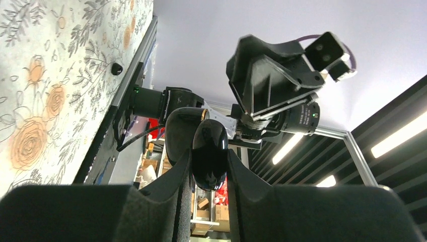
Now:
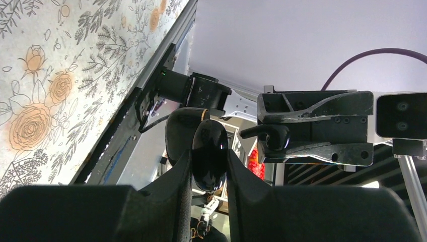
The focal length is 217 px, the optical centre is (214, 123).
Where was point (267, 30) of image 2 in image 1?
[225, 46]
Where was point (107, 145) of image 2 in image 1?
[90, 167]
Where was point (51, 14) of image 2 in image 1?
[51, 25]
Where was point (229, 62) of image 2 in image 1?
[192, 78]
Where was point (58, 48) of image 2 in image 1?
[55, 60]
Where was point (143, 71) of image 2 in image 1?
[118, 89]
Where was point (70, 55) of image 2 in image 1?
[64, 68]
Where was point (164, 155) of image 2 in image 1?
[135, 180]
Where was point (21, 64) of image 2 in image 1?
[25, 74]
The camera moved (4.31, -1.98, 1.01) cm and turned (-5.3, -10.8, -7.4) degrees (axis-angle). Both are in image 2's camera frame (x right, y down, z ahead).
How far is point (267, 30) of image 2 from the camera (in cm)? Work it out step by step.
In image 1: (225, 46)
Lens distortion: small
With the camera's turn undone = (225, 46) rotated by (5.3, 10.8, 7.4) degrees = (280, 25)
Disparity in x = 280 − 267 = 13 px
Pixels from centre = 280 − 214 = 66 px
Depth = (focal length × move right − pixels from centre × move ahead) ÷ disparity = (217 × 4.31 − 66 × 1.01) ÷ 13 = (935.27 − 66.66) ÷ 13 = 868.61 ÷ 13 = 66.8 cm
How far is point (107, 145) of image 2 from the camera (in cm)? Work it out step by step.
In image 1: (90, 167)
Lens distortion: small
With the camera's turn undone = (90, 167) rotated by (5.3, 10.8, 7.4) degrees = (138, 131)
Disparity in x = 138 − 107 = 31 px
Pixels from centre = 138 − 214 = -76 px
Depth = (focal length × move right − pixels from centre × move ahead) ÷ disparity = (217 × 4.31 − (-76) × 1.01) ÷ 31 = (935.27 − (-76.76)) ÷ 31 = 1012.03 ÷ 31 = 32.6 cm
